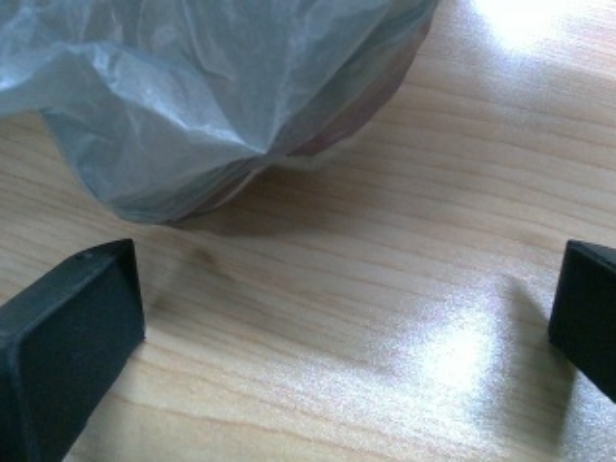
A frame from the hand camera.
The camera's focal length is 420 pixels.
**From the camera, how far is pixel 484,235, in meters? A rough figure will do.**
Somewhere near 0.11 m.

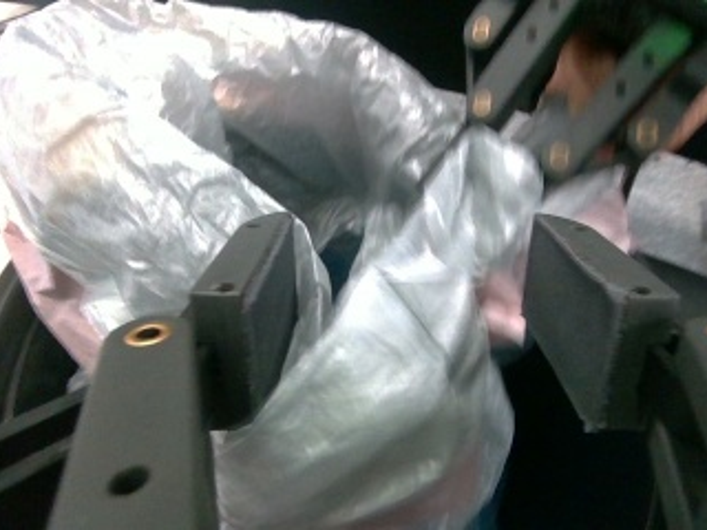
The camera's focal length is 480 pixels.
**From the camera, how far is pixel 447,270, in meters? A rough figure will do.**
Somewhere near 0.14 m.

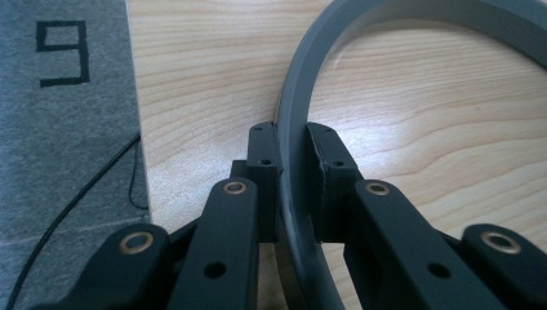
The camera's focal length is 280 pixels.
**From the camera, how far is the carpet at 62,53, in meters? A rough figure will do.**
Somewhere near 0.78 m.

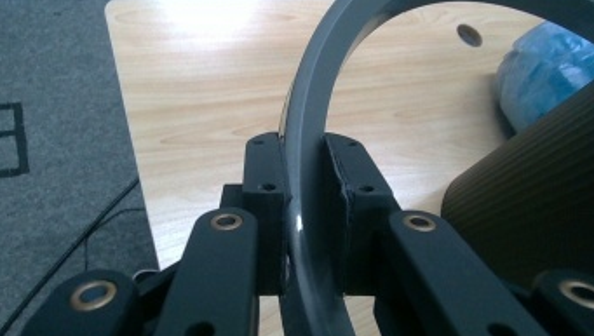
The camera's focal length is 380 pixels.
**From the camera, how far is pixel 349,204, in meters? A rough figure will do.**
Somewhere near 0.08 m.

